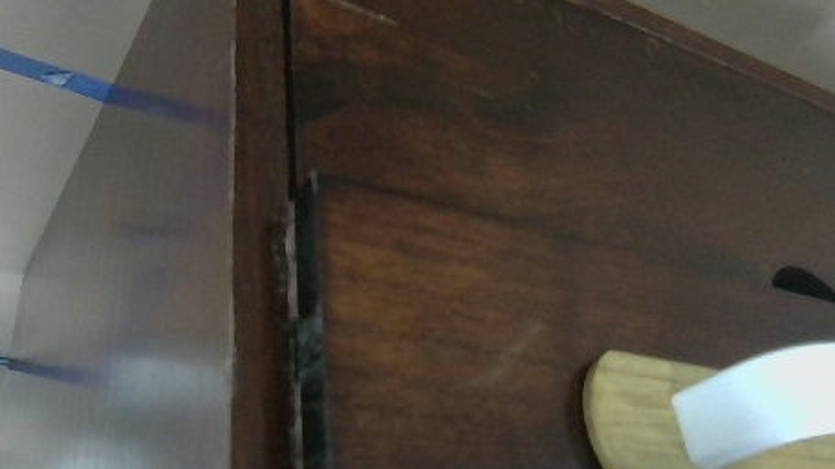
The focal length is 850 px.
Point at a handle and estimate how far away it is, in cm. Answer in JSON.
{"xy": [813, 403], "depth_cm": 16.5}
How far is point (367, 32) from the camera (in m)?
0.194
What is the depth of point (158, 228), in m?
0.192
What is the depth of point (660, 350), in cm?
18.4
